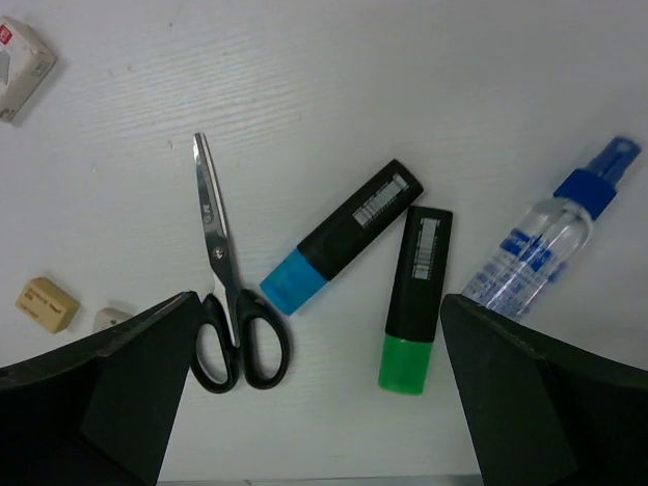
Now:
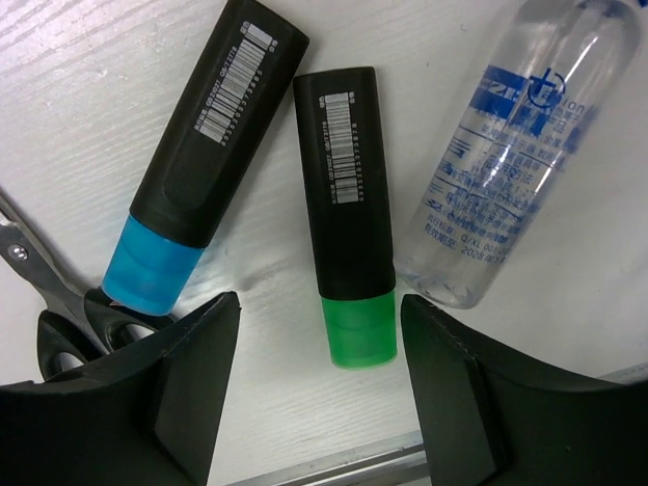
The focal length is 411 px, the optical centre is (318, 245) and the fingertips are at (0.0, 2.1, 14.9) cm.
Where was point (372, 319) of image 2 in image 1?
[413, 358]
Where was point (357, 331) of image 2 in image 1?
[401, 364]
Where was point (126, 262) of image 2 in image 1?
[281, 275]
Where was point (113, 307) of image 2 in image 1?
[255, 303]
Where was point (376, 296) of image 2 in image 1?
[421, 342]
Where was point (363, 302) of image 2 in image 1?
[412, 344]
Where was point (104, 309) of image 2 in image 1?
[248, 304]
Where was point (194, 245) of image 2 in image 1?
[324, 278]
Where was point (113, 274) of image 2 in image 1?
[269, 281]
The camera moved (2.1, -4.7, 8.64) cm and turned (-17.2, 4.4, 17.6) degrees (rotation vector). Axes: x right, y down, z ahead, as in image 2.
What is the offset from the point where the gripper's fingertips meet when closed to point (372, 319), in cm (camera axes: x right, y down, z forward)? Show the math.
Same point in image 1: (413, 358)
Lens distortion: small
Without the rotation = (413, 358) rotated by (17.2, -4.4, -17.6) degrees = (388, 205)
Parallax in y = 205 - 319 = -114 px
Pixels from centre = 205 - 245 = -40 px
Depth = (focal length * move down - pixels from centre * move ahead) / parallax = (411 * (-4.7) - (-40) * 8.64) / (-114) = (-1931.7 - (-345.6)) / (-114) = -1586.1 / (-114) = 13.9 cm
Right of the camera = (x - centre x) * depth / focal length = (372 - 318) * 13.9 / 411 = 1.8 cm
Down from the camera = (y - centre y) * depth / focal length = (319 - 245) * 13.9 / 411 = 2.5 cm
From the fingertips = (right, down, depth) - fingertips = (1.8, 2.5, 13.9) - (0.0, 2.1, 14.9) = (1.8, 0.4, -1.0) cm
Between the fingers? yes
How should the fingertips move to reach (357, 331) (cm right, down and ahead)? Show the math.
Same point in image 1: (401, 364)
Lens distortion: small
Without the rotation = (401, 364) rotated by (17.2, -4.4, -17.6) degrees = (379, 214)
Parallax in y = 214 - 331 = -117 px
Pixels from centre = 214 - 245 = -31 px
Depth = (focal length * move down - pixels from centre * move ahead) / parallax = (411 * (-4.7) - (-31) * 8.64) / (-117) = (-1931.7 - (-267.84)) / (-117) = -1663.86 / (-117) = 14.2 cm
Right of the camera = (x - centre x) * depth / focal length = (357 - 318) * 14.2 / 411 = 1.3 cm
Down from the camera = (y - centre y) * depth / focal length = (331 - 245) * 14.2 / 411 = 3.0 cm
From the fingertips = (right, down, depth) - fingertips = (1.3, 3.0, 14.2) - (0.0, 2.1, 14.9) = (1.3, 0.9, -0.7) cm
Between the fingers? yes
